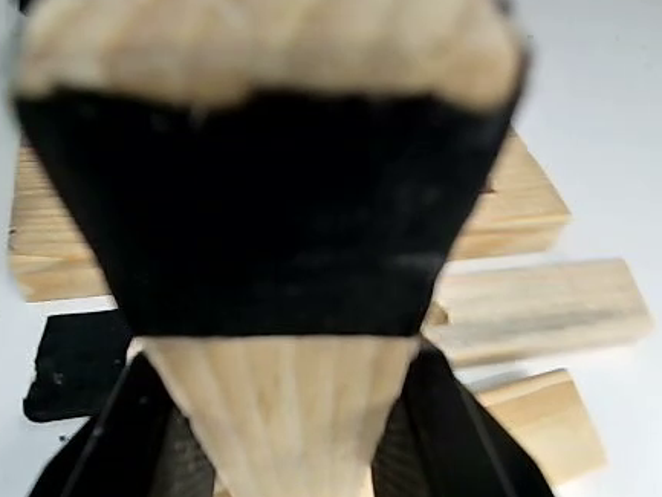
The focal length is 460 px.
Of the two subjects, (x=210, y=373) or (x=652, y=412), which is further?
(x=652, y=412)

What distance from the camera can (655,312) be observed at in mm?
218

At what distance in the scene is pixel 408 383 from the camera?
0.07 meters

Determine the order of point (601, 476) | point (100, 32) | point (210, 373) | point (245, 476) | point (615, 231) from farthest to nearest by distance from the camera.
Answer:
point (615, 231), point (601, 476), point (245, 476), point (210, 373), point (100, 32)

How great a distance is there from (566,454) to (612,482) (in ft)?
0.09

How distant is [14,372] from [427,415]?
150mm

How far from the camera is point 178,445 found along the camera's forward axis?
6.1 cm

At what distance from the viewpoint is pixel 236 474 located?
77 millimetres

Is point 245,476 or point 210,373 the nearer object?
point 210,373

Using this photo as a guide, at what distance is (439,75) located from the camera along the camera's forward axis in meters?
0.04

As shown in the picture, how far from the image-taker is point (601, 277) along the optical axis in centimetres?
21.0

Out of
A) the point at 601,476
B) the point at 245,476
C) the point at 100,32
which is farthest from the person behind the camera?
the point at 601,476

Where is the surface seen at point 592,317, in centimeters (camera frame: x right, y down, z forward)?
(11.0, 2.9, 19.8)

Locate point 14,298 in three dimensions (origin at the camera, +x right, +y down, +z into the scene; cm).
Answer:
(-11.7, 1.9, 16.6)

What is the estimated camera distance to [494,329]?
18.5 centimetres

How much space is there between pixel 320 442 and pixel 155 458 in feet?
0.08

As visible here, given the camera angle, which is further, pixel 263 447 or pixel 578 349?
pixel 578 349

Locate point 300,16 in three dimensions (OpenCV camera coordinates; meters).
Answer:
(-0.002, -0.016, 0.035)

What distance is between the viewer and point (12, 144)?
21.0 cm

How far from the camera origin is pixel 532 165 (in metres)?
0.23

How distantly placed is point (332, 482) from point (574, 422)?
4.62 inches

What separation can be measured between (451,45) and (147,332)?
0.131 feet

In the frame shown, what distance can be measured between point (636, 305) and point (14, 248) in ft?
0.82
